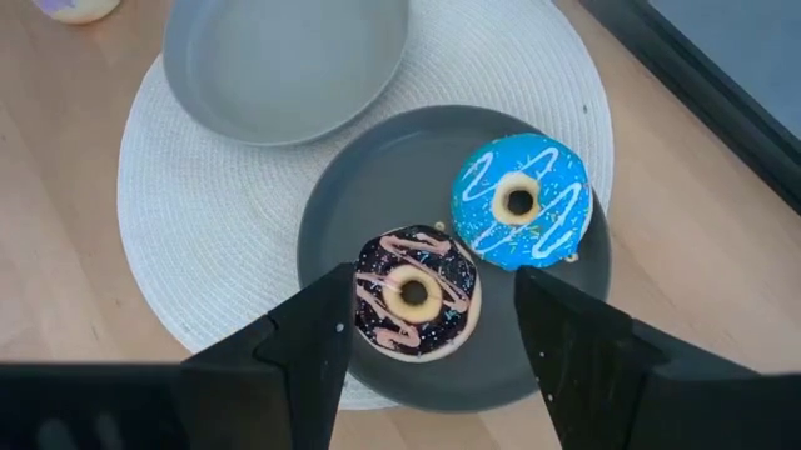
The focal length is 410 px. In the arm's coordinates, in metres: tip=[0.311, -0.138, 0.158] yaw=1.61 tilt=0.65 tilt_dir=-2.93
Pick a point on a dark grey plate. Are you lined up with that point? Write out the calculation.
Dark grey plate: pixel (333, 238)
Spot straight below the gripper: (445, 318)
Error right in the image ≈ -0.072 m
Error up in the image ≈ 0.054 m
Image right, in the arm's axes = (cos(yaw), sin(yaw)) = (cos(1.61), sin(1.61)) = (-0.039, 0.999)
Image up, in the arm's axes = (-sin(yaw), cos(yaw)) = (-0.999, -0.039)
Move = error right × image right + error up × image up = -0.072 × (-0.039, 0.999) + 0.054 × (-0.999, -0.039) = (-0.051, -0.074) m
Goal = tip + move = (0.311, -0.138) + (-0.051, -0.074) = (0.260, -0.212) m
Length of the move = √((-0.051)² + (-0.074)²) = 0.090 m
Lined up (within 0.02 m)? 0.090 ≥ 0.02, so no
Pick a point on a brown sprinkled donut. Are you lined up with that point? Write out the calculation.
Brown sprinkled donut: pixel (381, 306)
Spot straight below the gripper: (445, 318)
Error right in the image ≈ -0.037 m
Error up in the image ≈ 0.007 m
Image right, in the arm's axes = (cos(yaw), sin(yaw)) = (cos(1.61), sin(1.61)) = (-0.039, 0.999)
Image up, in the arm's axes = (-sin(yaw), cos(yaw)) = (-0.999, -0.039)
Move = error right × image right + error up × image up = -0.037 × (-0.039, 0.999) + 0.007 × (-0.999, -0.039) = (-0.006, -0.037) m
Goal = tip + move = (0.311, -0.138) + (-0.006, -0.037) = (0.305, -0.175) m
Length of the move = √((-0.006)² + (-0.037)²) = 0.037 m
Lined up (within 0.02 m)? 0.037 ≥ 0.02, so no
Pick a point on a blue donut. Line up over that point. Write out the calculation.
Blue donut: pixel (550, 231)
Spot straight below the gripper: (445, 318)
Error right in the image ≈ 0.060 m
Error up in the image ≈ 0.047 m
Image right, in the arm's axes = (cos(yaw), sin(yaw)) = (cos(1.61), sin(1.61)) = (-0.039, 0.999)
Image up, in the arm's axes = (-sin(yaw), cos(yaw)) = (-0.999, -0.039)
Move = error right × image right + error up × image up = 0.060 × (-0.039, 0.999) + 0.047 × (-0.999, -0.039) = (-0.049, 0.058) m
Goal = tip + move = (0.311, -0.138) + (-0.049, 0.058) = (0.262, -0.080) m
Length of the move = √((-0.049)² + 0.058²) = 0.076 m
Already lined up (within 0.02 m)? 0.076 ≥ 0.02, so no
